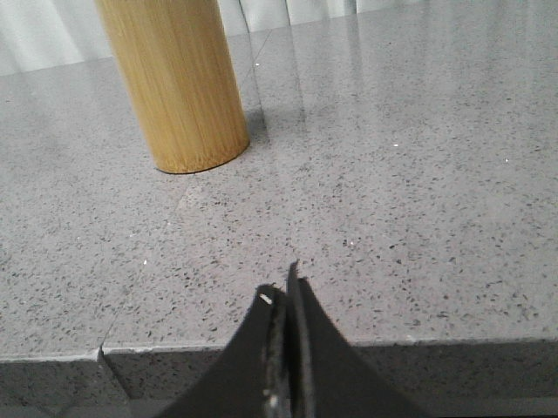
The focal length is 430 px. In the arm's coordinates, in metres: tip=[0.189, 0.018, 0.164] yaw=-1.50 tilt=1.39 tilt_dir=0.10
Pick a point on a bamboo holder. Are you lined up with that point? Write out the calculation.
Bamboo holder: pixel (169, 43)
Going straight down, the gripper lands: below the picture
Error right in the picture ≈ -0.063 m
Error up in the picture ≈ 0.202 m
Picture right, in the arm's axes = (cos(yaw), sin(yaw)) = (cos(-1.50), sin(-1.50)) = (0.071, -0.997)
Picture up, in the arm's axes = (-sin(yaw), cos(yaw)) = (0.997, 0.071)
Move = error right × picture right + error up × picture up = -0.063 × (0.071, -0.997) + 0.202 × (0.997, 0.071) = (0.197, 0.077) m
New position = tip + move = (0.189, 0.018) + (0.197, 0.077) = (0.386, 0.095) m
Distance to move = √(0.197² + 0.077²) = 0.212 m
Lined up (within 0.02 m)? 0.212 ≥ 0.02, so no
